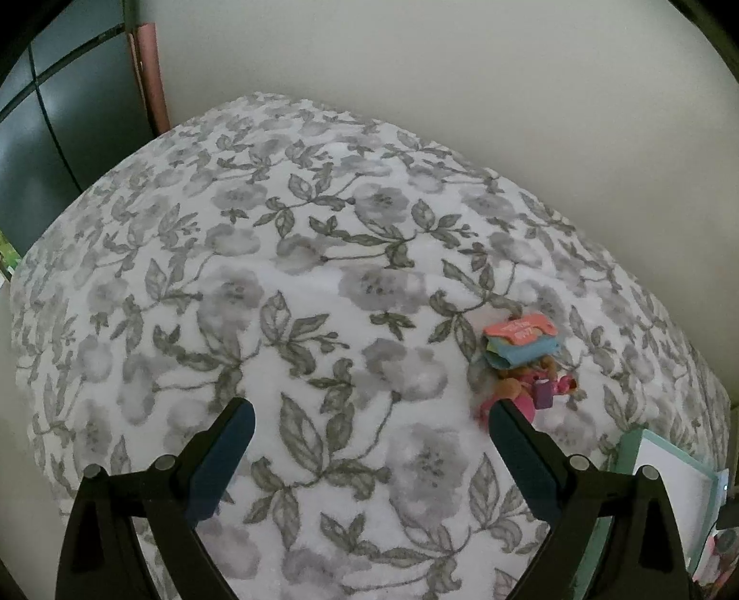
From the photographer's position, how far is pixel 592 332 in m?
0.253

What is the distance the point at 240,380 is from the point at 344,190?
0.239 metres

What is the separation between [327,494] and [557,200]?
481 millimetres

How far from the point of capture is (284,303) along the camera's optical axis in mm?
241

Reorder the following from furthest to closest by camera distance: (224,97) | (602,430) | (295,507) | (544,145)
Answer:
1. (224,97)
2. (544,145)
3. (602,430)
4. (295,507)

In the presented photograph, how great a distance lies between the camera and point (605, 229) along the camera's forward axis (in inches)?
13.42

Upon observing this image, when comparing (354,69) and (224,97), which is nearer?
(354,69)

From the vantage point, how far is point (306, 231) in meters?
0.290

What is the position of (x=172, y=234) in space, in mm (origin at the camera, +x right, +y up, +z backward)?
(-228, 80, -280)

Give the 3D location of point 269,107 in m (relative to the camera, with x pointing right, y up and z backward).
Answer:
(-0.203, 0.398, -0.482)

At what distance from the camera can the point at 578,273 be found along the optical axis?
0.972 feet

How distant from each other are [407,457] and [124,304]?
1.006ft

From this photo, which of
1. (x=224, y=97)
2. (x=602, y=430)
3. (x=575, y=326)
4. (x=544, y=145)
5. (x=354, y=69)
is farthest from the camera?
(x=224, y=97)

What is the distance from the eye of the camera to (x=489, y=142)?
15.26 inches

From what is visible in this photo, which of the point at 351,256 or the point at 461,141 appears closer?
the point at 351,256

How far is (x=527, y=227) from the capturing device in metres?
0.327

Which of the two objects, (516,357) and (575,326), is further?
(575,326)

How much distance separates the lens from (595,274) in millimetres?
301

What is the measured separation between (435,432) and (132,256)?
1.203ft

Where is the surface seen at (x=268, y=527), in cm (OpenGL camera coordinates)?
(-7.0, -15.4, -14.7)

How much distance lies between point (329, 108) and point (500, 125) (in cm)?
31.5

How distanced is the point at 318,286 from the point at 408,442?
146 mm

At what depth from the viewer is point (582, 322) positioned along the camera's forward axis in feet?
0.847
